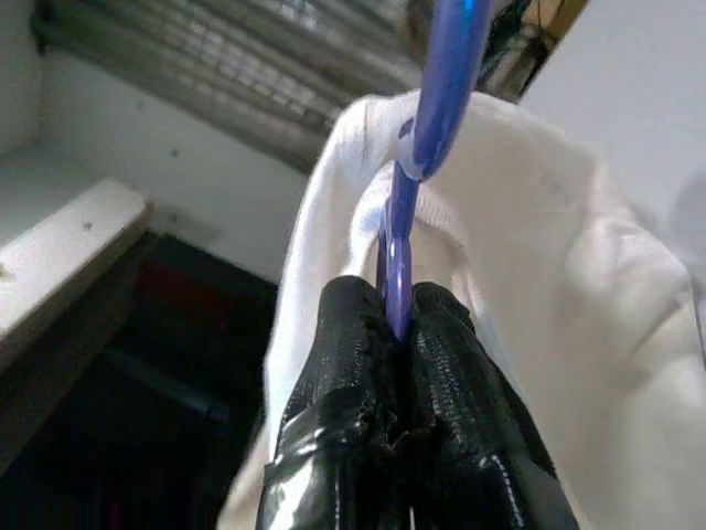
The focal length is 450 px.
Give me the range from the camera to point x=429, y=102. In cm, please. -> 6.5 cm
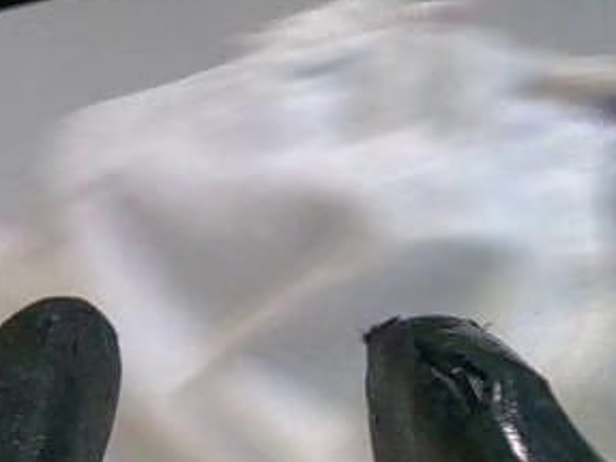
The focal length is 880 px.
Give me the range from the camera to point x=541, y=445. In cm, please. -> 7.2 cm
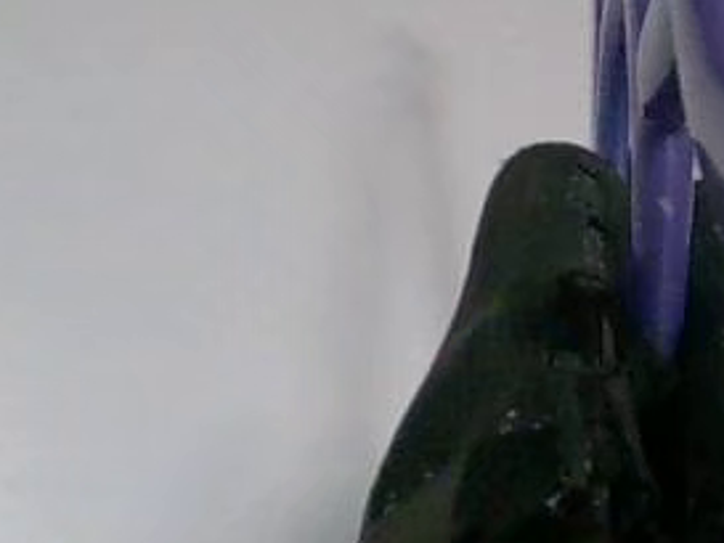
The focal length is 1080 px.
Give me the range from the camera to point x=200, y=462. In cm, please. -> 24.6 cm
